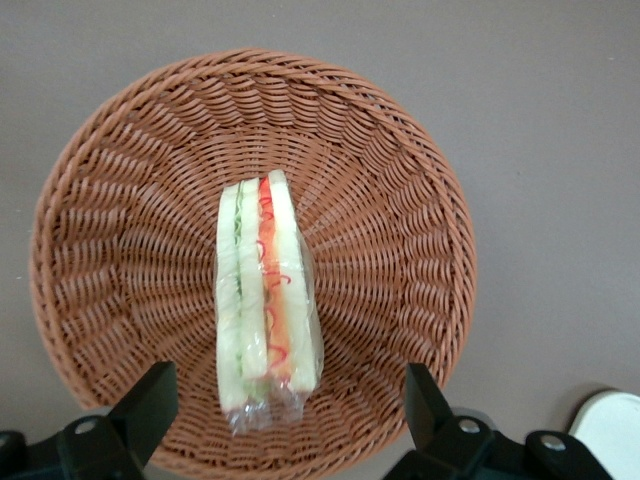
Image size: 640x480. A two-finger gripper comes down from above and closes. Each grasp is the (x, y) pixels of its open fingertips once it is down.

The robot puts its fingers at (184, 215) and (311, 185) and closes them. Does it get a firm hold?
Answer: No

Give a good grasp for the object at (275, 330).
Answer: [[198, 300], [325, 271]]

